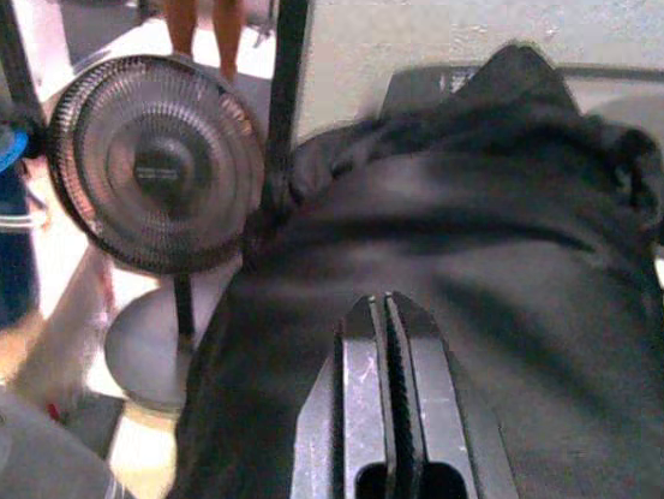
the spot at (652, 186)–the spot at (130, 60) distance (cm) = 70
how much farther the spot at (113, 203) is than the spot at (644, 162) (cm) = 58
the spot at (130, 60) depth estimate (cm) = 70
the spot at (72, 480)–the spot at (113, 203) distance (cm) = 54
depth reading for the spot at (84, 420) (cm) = 95
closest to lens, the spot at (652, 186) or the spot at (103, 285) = spot at (652, 186)
